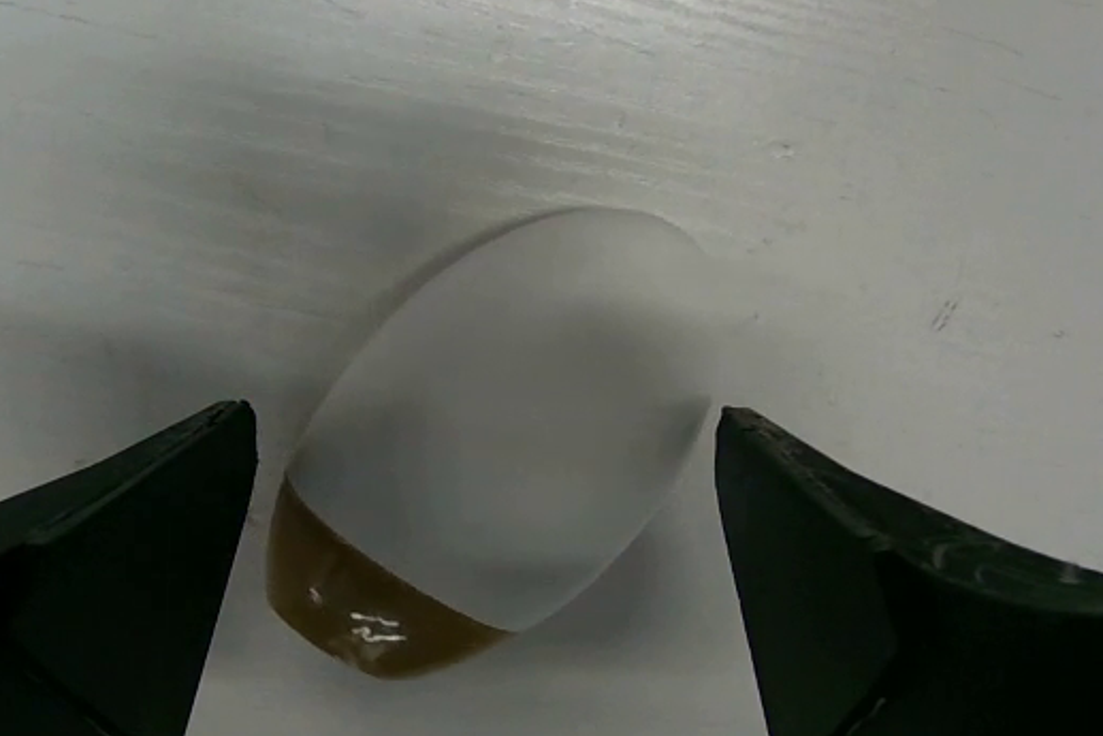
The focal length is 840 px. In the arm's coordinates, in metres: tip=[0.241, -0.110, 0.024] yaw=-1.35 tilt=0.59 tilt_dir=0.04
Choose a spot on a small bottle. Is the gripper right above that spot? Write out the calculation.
Small bottle: pixel (506, 434)
Spot straight below the gripper: (477, 405)
Error right in the picture ≈ 0.005 m
Error up in the picture ≈ -0.006 m
Picture right, in the arm's axes = (cos(yaw), sin(yaw)) = (cos(-1.35), sin(-1.35)) = (0.219, -0.976)
Picture up, in the arm's axes = (-sin(yaw), cos(yaw)) = (0.976, 0.219)
Move = error right × picture right + error up × picture up = 0.005 × (0.219, -0.976) + (-0.006) × (0.976, 0.219) = (-0.005, -0.006) m
New position = tip + move = (0.241, -0.110) + (-0.005, -0.006) = (0.236, -0.116) m
Distance to move = √((-0.005)² + (-0.006)²) = 0.008 m
Lined up (within 0.02 m)? 0.008 < 0.02, so yes
